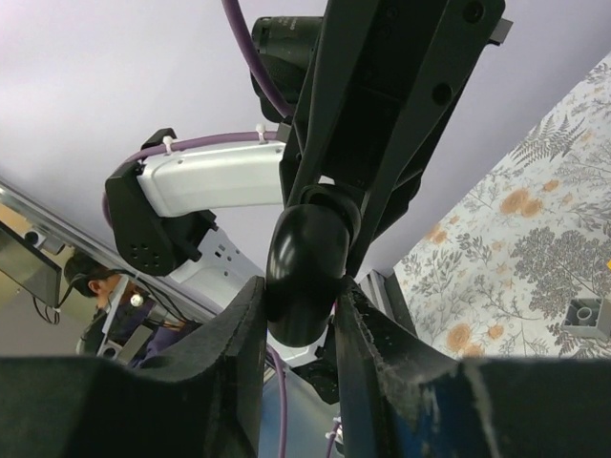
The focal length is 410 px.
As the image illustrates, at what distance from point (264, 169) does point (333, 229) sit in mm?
222

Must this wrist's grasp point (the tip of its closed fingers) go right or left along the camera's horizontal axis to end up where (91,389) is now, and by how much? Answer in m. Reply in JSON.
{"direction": "left", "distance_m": 0.016}

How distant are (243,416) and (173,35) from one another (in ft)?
2.34

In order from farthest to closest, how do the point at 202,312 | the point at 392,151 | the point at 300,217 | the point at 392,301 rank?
the point at 202,312 → the point at 392,301 → the point at 392,151 → the point at 300,217

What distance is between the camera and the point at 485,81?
0.69 metres

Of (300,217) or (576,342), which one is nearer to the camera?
(300,217)

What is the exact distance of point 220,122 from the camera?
0.72 meters

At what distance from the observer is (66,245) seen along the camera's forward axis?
2.670ft

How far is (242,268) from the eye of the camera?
0.46 m

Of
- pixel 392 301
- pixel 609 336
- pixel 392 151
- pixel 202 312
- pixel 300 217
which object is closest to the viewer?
pixel 300 217

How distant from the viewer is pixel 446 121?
188 millimetres

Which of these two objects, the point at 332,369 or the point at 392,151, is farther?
the point at 332,369

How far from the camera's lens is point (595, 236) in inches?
17.62

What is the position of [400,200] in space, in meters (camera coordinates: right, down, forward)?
(0.048, -0.014, 0.209)

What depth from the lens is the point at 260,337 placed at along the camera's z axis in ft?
0.33

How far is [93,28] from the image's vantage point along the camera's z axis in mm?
663

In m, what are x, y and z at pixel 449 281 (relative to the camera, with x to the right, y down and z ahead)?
(0.214, 0.079, 0.613)

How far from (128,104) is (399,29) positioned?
0.65m

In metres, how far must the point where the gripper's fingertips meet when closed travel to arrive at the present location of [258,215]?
0.65

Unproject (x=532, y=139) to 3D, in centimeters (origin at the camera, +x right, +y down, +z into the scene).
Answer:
(36.1, -14.2, 65.5)

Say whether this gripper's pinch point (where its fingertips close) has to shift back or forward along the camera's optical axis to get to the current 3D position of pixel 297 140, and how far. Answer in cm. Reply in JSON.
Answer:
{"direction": "forward", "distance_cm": 6.2}

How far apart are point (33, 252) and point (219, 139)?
1.611 ft

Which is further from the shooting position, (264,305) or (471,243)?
(471,243)

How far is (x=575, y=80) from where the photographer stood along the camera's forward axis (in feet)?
2.27

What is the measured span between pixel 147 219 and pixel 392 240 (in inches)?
21.44

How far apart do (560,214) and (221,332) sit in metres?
0.54

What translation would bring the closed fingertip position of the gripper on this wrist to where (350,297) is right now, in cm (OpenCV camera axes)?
(1.4, -0.1, -3.3)
